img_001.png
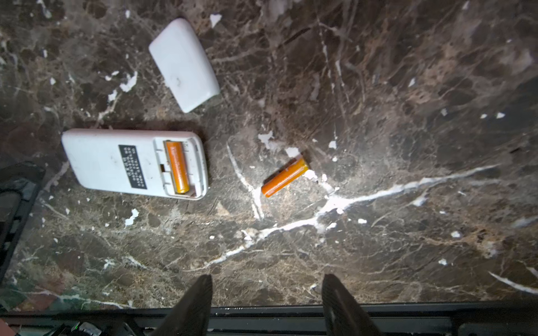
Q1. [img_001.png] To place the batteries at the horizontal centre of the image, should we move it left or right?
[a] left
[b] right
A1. [b]

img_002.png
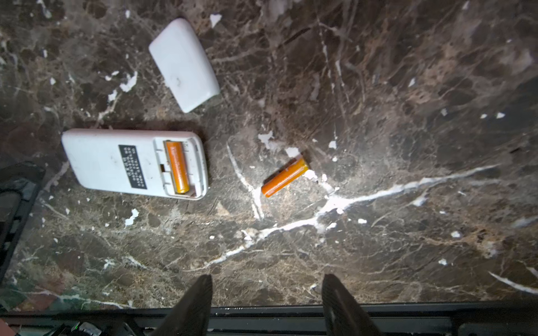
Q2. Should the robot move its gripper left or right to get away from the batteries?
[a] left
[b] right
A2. [b]

